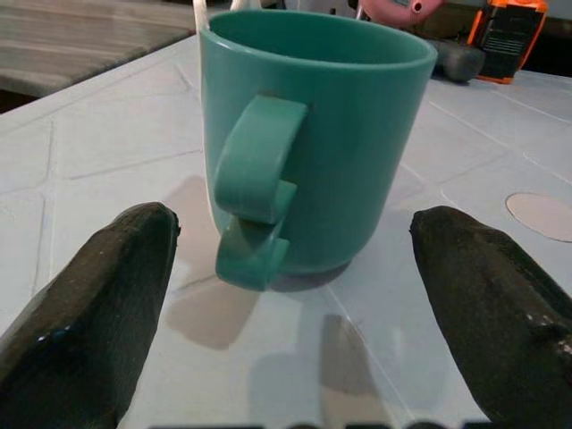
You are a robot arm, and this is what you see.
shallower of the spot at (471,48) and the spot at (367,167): The spot at (367,167)
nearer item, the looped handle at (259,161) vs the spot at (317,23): The looped handle at (259,161)
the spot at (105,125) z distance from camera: 10.3 in
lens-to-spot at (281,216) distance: 4.0 in
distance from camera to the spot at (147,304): 3.0 in
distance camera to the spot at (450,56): 15.4 in
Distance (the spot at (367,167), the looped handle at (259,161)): 1.8 in
